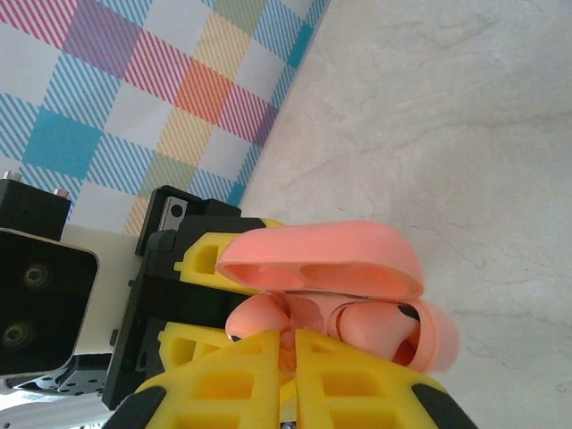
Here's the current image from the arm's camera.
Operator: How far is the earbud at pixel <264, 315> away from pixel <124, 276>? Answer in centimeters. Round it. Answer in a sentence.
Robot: Between the earbud at pixel <264, 315> and pixel <124, 276>, the distance is 8 centimeters.
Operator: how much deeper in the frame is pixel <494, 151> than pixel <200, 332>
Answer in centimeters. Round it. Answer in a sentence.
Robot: The distance from the camera to pixel <494, 151> exceeds that to pixel <200, 332> by 22 centimeters.
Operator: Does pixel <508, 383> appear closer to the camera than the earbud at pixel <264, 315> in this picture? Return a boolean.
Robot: False
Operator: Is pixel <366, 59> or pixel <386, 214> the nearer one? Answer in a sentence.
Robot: Looking at pixel <366, 59> and pixel <386, 214>, what sits nearer the lens is pixel <386, 214>.
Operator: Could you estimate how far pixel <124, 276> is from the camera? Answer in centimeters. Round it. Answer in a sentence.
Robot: Relative to the camera, pixel <124, 276> sits at a depth of 15 centimeters.
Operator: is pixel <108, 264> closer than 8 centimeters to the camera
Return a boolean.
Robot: False
